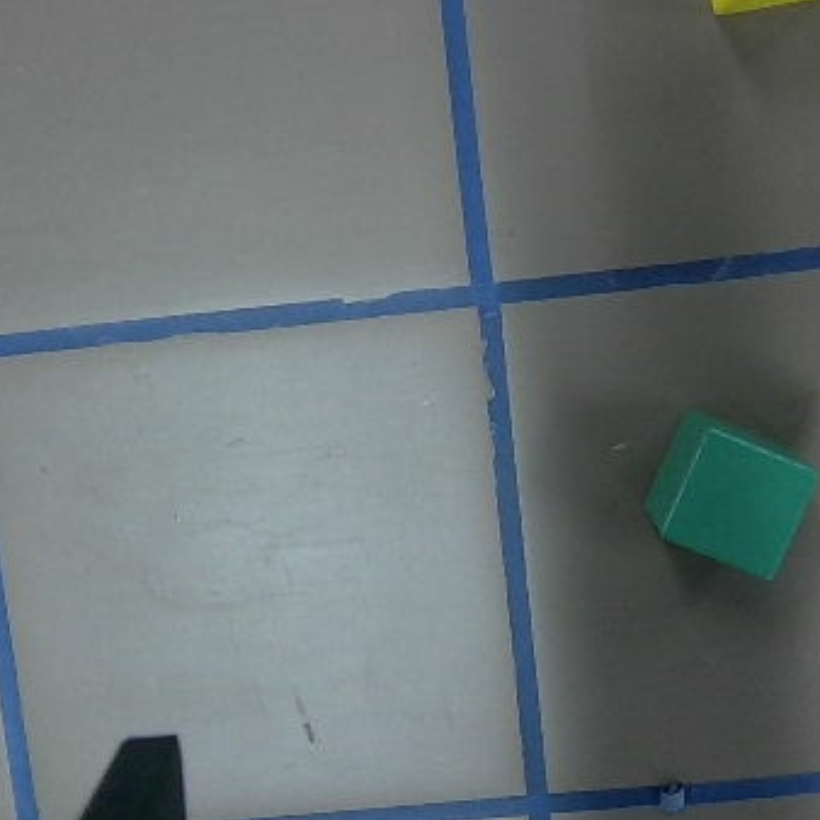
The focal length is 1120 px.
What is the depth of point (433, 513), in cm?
50.9
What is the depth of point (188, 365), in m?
0.505
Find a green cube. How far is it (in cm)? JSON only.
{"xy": [729, 498], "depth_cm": 45.1}
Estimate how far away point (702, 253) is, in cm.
49.1
